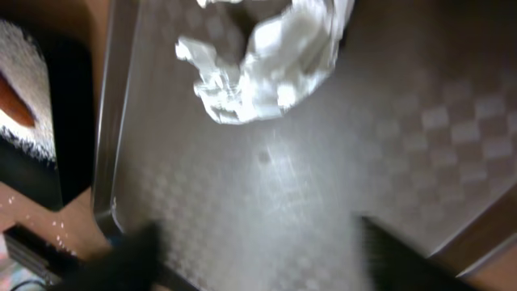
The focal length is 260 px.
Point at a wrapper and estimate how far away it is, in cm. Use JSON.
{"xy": [248, 92], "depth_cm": 12.9}
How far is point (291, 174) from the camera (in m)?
0.200
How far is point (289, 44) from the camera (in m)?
0.142
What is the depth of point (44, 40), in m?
0.204
